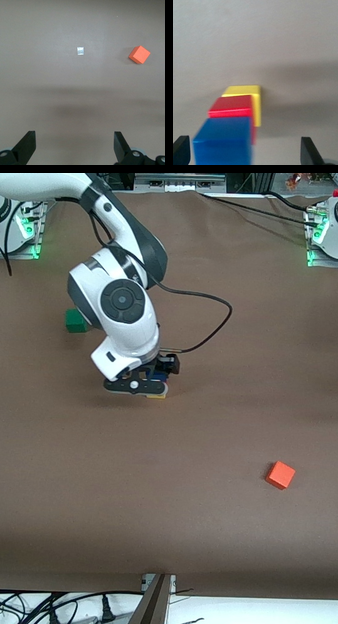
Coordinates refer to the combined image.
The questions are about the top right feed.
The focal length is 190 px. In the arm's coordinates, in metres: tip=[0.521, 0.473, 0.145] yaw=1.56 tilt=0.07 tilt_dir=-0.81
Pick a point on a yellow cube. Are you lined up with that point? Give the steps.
Yellow cube: at (244, 92)
Where the gripper would land: (247, 140)
Offset right in the picture ≈ -0.014 m
Offset up in the picture ≈ 0.015 m
Picture right, in the arm's axes = (cos(yaw), sin(yaw)) = (cos(1.56), sin(1.56)) = (0.011, 1.000)
Picture up, in the arm's axes = (-sin(yaw), cos(yaw)) = (-1.000, 0.011)
Move = offset right * picture right + offset up * picture up = -0.014 * (0.011, 1.000) + 0.015 * (-1.000, 0.011) = (-0.015, -0.014) m
New position = tip + move = (0.521, 0.473) + (-0.015, -0.014) = (0.506, 0.459) m
Length of the move = sqrt((-0.015)^2 + (-0.014)^2) = 0.021 m
Lined up (within 0.02 m)? 0.021 >= 0.02, so no
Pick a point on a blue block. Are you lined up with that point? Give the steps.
Blue block: at (222, 152)
Where the gripper would land: (247, 140)
Offset right in the picture ≈ -0.022 m
Offset up in the picture ≈ -0.009 m
Picture right, in the arm's axes = (cos(yaw), sin(yaw)) = (cos(1.56), sin(1.56)) = (0.011, 1.000)
Picture up, in the arm's axes = (-sin(yaw), cos(yaw)) = (-1.000, 0.011)
Move = offset right * picture right + offset up * picture up = -0.022 * (0.011, 1.000) + (-0.009) * (-1.000, 0.011) = (0.009, -0.022) m
New position = tip + move = (0.521, 0.473) + (0.009, -0.022) = (0.530, 0.451) m
Length of the move = sqrt(0.009^2 + (-0.022)^2) = 0.024 m
Lined up (within 0.02 m)? 0.024 >= 0.02, so no
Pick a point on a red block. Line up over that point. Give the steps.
Red block: at (230, 108)
Where the gripper would land: (247, 140)
Offset right in the picture ≈ -0.024 m
Offset up in the picture ≈ 0.012 m
Picture right, in the arm's axes = (cos(yaw), sin(yaw)) = (cos(1.56), sin(1.56)) = (0.011, 1.000)
Picture up, in the arm's axes = (-sin(yaw), cos(yaw)) = (-1.000, 0.011)
Move = offset right * picture right + offset up * picture up = -0.024 * (0.011, 1.000) + 0.012 * (-1.000, 0.011) = (-0.012, -0.024) m
New position = tip + move = (0.521, 0.473) + (-0.012, -0.024) = (0.509, 0.449) m
Length of the move = sqrt((-0.012)^2 + (-0.024)^2) = 0.027 m
Lined up to begin with (within 0.02 m)? 0.027 >= 0.02, so no
